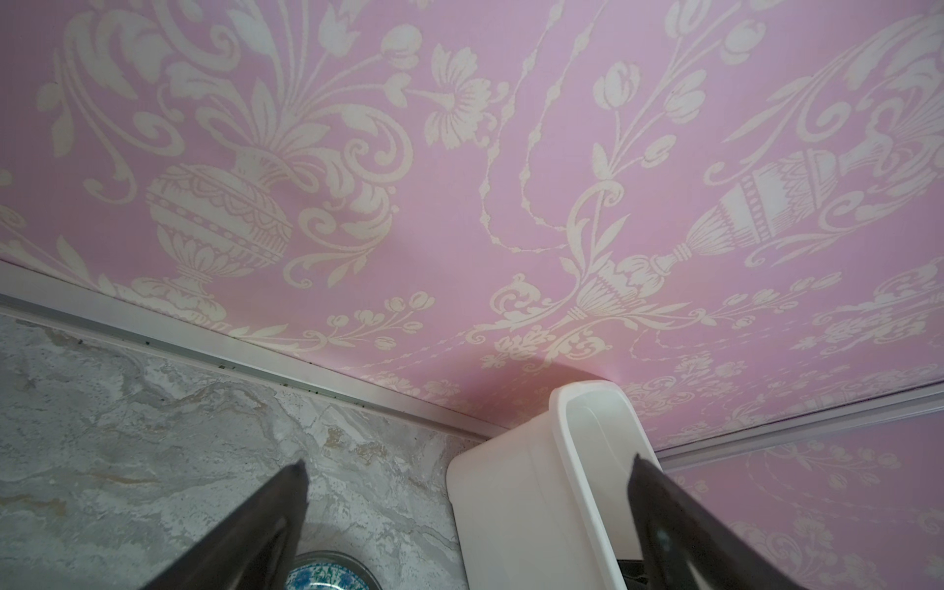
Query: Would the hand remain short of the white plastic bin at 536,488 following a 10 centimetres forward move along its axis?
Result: yep
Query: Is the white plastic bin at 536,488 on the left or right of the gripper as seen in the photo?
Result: With the gripper as reference, the white plastic bin at 536,488 sits to the right.
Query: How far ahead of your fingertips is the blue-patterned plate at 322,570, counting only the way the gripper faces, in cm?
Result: Only counting the approach direction, the blue-patterned plate at 322,570 is forward of the fingertip plane by 7.9 centimetres.
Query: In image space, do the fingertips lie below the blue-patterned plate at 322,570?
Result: Nope.
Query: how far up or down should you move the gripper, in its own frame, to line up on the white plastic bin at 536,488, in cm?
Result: The up/down offset of the white plastic bin at 536,488 from the tool axis, in the tool frame, is 20.4 centimetres down.
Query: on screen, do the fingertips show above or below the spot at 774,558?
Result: In the shot, the fingertips are above the spot at 774,558.
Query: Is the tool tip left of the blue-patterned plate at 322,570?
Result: nope
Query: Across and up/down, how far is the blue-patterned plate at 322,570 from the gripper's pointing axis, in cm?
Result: Aligning the claw with the blue-patterned plate at 322,570 in gripper coordinates takes 11.2 centimetres to the left and 21.2 centimetres down.
